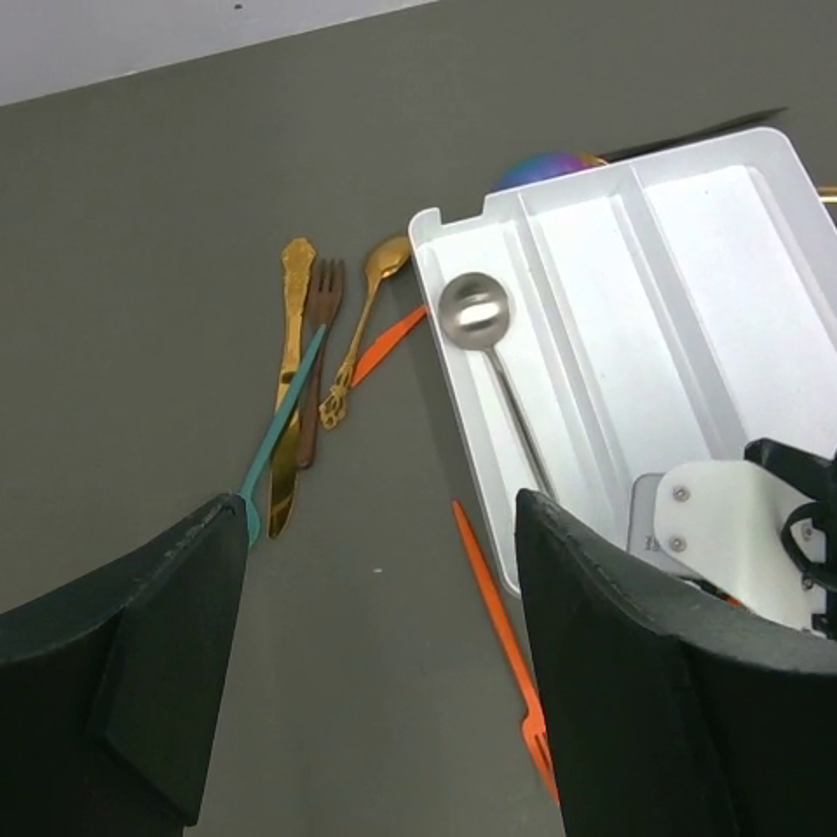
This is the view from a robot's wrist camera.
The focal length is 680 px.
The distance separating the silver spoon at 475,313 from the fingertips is 32.4cm.
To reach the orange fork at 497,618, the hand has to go right.
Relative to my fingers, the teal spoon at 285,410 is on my left.
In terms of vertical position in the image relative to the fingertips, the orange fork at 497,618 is further down.
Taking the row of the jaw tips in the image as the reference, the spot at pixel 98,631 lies below it.
